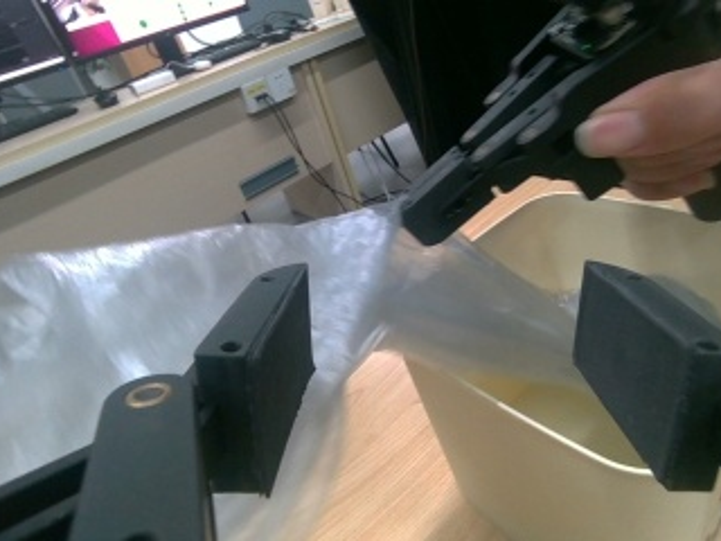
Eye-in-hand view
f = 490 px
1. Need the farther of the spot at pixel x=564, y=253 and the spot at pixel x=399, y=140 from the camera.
the spot at pixel x=399, y=140
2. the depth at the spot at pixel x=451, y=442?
~263 mm
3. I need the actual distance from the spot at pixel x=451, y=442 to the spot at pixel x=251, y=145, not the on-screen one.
~1420 mm
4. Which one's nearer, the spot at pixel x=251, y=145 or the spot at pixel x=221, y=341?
the spot at pixel x=221, y=341
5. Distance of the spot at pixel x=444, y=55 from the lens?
~1423 mm
